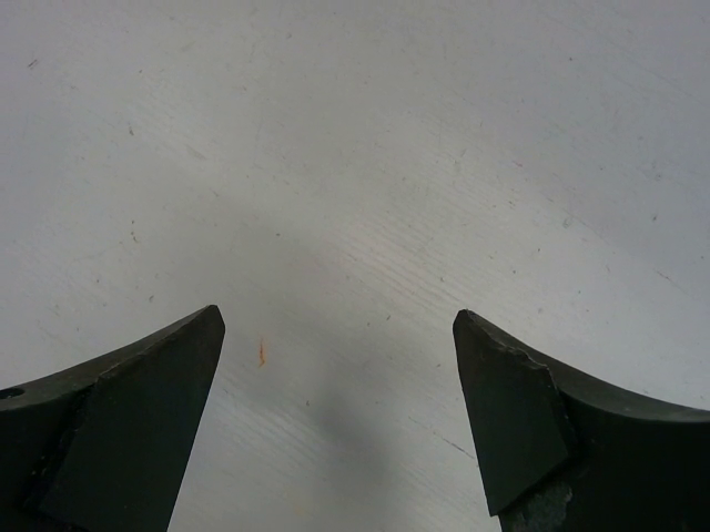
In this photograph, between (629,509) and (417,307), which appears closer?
(629,509)

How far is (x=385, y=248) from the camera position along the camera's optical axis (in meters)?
0.225

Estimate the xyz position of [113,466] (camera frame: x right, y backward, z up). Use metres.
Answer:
(-0.048, -0.085, -0.038)

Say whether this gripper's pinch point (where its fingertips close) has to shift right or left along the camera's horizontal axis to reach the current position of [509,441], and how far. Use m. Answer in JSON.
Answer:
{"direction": "right", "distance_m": 0.042}

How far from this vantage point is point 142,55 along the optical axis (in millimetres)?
234

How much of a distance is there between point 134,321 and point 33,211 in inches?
3.17

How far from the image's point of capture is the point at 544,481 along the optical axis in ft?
0.268

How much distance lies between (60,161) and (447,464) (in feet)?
0.834

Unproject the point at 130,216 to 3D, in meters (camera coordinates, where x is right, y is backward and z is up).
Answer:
(-0.117, -0.225, 0.029)

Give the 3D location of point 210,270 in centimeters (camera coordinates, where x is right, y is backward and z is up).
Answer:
(-7.4, -22.3, 0.1)

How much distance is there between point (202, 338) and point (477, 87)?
0.194 m

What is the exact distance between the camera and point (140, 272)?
222 millimetres

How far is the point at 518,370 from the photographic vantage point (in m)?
0.094

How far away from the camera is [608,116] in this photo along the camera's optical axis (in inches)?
9.18

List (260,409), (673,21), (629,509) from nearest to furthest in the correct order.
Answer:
(629,509) < (260,409) < (673,21)

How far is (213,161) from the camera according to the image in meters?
0.229

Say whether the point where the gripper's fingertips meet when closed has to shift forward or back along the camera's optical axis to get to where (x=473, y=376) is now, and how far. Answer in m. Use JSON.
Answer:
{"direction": "back", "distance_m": 0.020}

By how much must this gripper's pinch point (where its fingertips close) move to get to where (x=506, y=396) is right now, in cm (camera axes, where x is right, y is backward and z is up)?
(4.2, 4.8, -1.2)

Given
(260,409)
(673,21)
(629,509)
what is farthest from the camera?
(673,21)

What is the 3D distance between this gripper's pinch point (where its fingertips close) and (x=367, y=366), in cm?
7.6

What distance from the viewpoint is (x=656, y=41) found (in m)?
0.238

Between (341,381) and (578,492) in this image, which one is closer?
(578,492)

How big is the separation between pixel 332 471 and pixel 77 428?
0.526 ft

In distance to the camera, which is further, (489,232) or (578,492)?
(489,232)

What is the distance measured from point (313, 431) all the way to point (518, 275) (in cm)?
13.1

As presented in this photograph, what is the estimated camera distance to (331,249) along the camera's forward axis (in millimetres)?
224

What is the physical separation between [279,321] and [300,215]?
0.183ft
